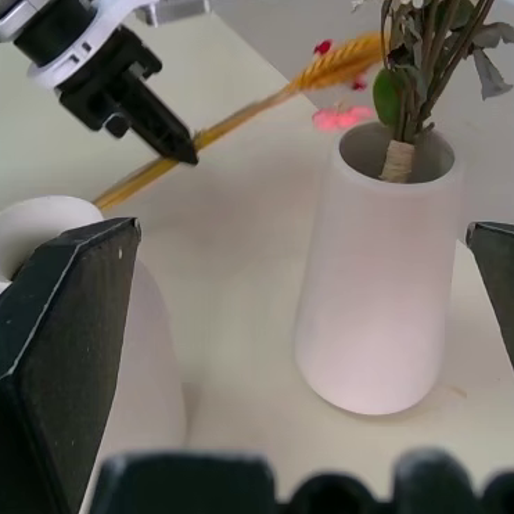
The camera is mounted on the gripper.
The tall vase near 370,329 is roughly 2.5 inches across.
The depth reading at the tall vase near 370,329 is 9.5 inches.
